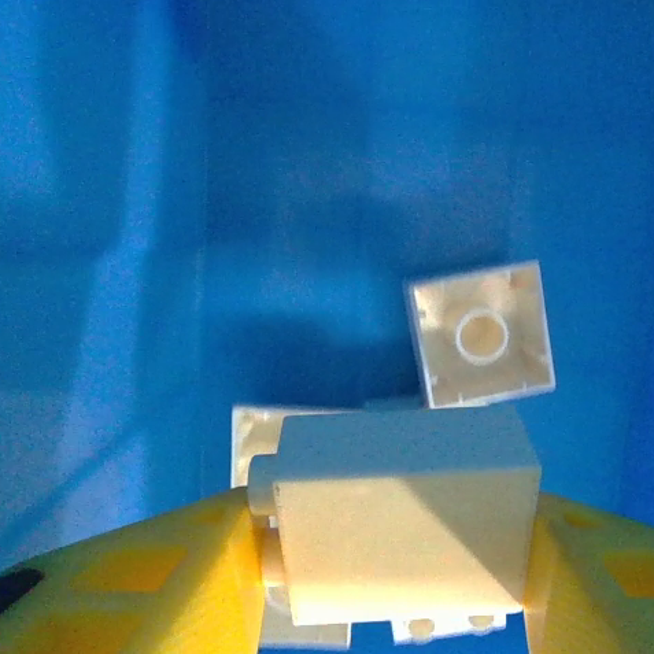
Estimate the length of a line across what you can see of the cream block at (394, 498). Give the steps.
Real size: about 3.7 cm
Edge pixels: (392, 410), (397, 621)
Size in the image = sqrt((397 - 392)^2 + (621 - 410)^2) = 211 px
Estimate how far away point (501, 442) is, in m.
0.084
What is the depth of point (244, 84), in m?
0.134
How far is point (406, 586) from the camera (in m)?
0.089
